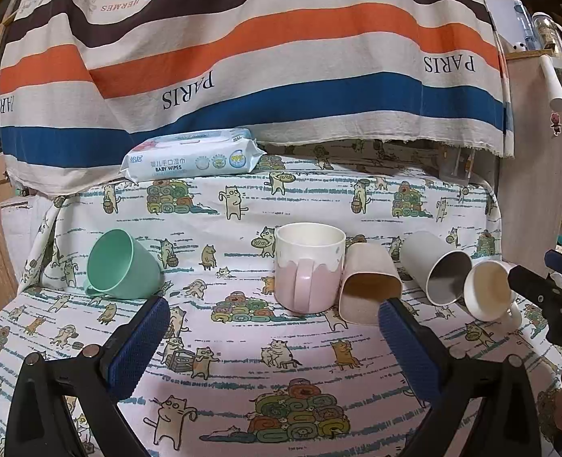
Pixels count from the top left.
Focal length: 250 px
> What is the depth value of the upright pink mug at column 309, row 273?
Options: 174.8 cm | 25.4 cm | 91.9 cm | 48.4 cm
25.4 cm
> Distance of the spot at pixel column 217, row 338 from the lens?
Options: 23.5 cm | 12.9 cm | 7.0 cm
23.5 cm
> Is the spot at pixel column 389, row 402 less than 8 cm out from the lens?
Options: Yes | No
No
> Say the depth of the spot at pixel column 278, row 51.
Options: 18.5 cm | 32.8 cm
32.8 cm
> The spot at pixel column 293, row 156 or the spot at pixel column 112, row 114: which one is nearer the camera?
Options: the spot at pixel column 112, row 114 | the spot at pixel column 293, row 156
the spot at pixel column 112, row 114
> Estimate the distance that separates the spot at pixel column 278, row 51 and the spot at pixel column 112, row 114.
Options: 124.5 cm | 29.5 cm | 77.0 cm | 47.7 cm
29.5 cm
